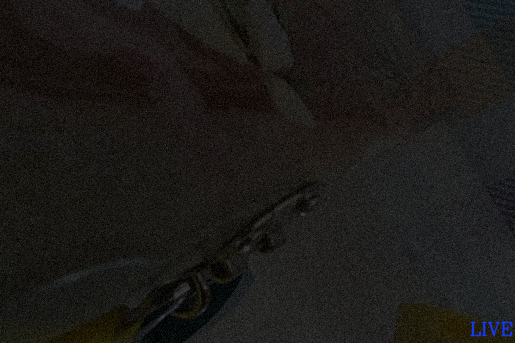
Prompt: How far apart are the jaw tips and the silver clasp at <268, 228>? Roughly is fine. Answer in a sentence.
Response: I estimate 2 centimeters.

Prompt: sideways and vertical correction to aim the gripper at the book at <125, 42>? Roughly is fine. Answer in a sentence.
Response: Slide 2 centimeters to the left and 6 centimeters up.

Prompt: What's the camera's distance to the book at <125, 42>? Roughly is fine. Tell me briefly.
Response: Close to 7 centimeters.

